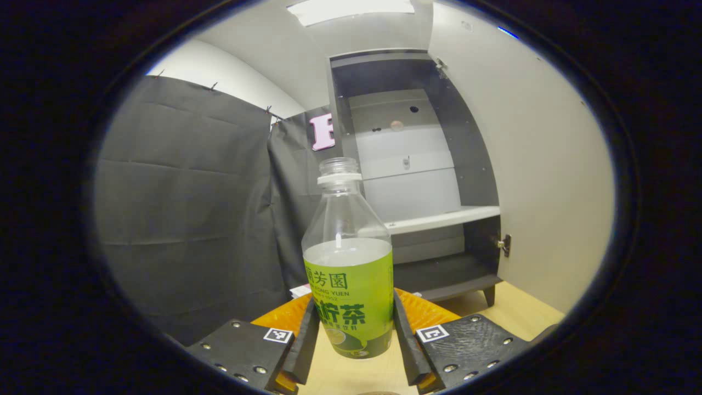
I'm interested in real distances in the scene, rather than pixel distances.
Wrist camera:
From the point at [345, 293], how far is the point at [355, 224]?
46 millimeters
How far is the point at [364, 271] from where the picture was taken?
87 millimeters
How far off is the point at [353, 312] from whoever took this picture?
84 millimeters
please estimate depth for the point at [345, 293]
85 millimeters
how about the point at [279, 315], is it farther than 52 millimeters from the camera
yes
